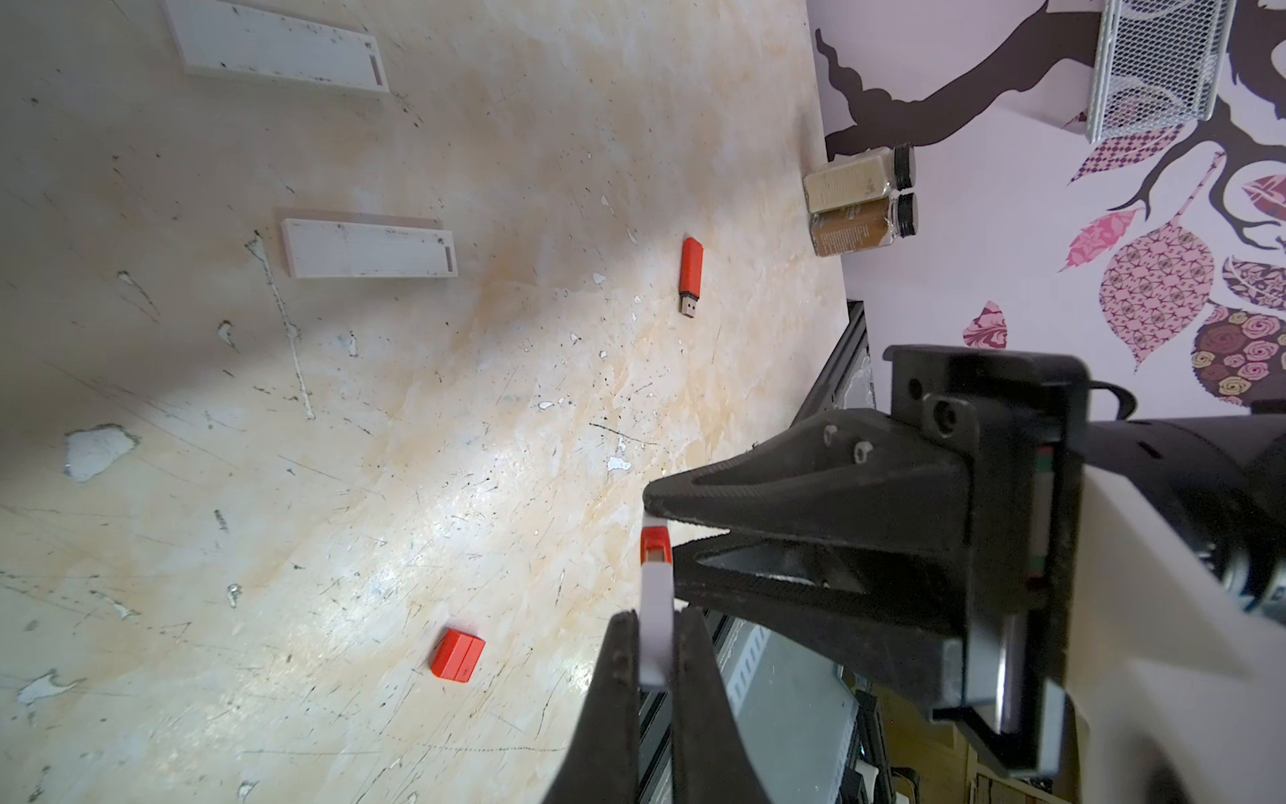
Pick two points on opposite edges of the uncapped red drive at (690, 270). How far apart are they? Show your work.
True span ≈ 5.4 cm
Edges: (687, 316), (693, 238)
Apparent span = √((693 − 687)² + (316 − 238)²) = 78 px
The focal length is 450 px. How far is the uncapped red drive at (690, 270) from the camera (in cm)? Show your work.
Depth = focal length × true span ÷ apparent span = 450 × 5.4 ÷ 78 = 31.2 cm
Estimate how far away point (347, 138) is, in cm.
16.0
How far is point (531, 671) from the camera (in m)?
0.227
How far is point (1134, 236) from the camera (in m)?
0.514
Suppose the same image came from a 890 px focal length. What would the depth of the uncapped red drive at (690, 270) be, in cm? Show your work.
Depth = focal length × true span ÷ apparent span = 890 × 5.4 ÷ 78 = 61.6 cm
